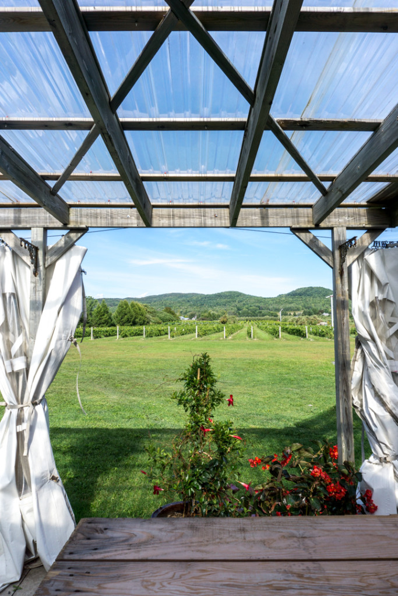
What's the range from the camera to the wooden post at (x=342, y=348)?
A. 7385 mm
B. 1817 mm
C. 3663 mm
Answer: C
